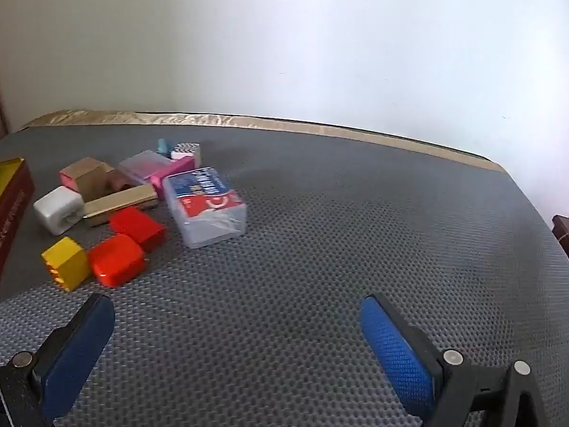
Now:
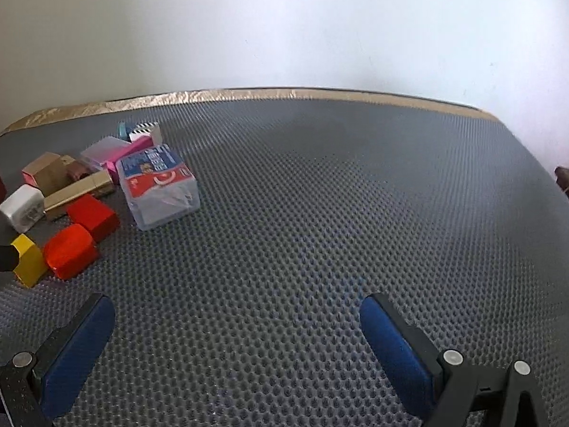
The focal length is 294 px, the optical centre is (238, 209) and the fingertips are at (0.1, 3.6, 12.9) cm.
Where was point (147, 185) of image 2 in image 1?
[201, 207]
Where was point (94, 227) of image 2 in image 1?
[143, 240]
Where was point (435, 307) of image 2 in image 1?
[441, 327]
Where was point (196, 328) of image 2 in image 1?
[234, 338]
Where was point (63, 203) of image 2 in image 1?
[106, 211]
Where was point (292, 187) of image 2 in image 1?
[329, 219]
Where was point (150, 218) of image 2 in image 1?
[199, 238]
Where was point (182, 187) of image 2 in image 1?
[232, 212]
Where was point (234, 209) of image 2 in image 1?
[277, 237]
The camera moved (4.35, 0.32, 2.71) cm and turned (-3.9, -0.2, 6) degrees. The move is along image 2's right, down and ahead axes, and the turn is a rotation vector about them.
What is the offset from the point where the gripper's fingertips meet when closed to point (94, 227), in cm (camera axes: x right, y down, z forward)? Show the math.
Same point in image 1: (143, 240)
Lens distortion: too large to triangulate
Depth by eye ≈ 24.7 cm
Right of the camera ≈ -13.2 cm
Down from the camera ≈ 1.7 cm
Offset = (right, down, depth) - fingertips = (-13.2, 1.7, 24.7) - (0.1, 3.6, 12.9) = (-13.3, -1.9, 11.8) cm
Between the fingers? no
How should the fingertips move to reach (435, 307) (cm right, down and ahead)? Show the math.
Same point in image 1: (441, 327)
Lens distortion: too large to triangulate
Depth by eye ≈ 17.5 cm
Right of the camera ≈ 14.8 cm
Down from the camera ≈ 7.4 cm
Offset = (right, down, depth) - fingertips = (14.8, 7.4, 17.5) - (0.1, 3.6, 12.9) = (14.7, 3.8, 4.6) cm
Between the fingers? no
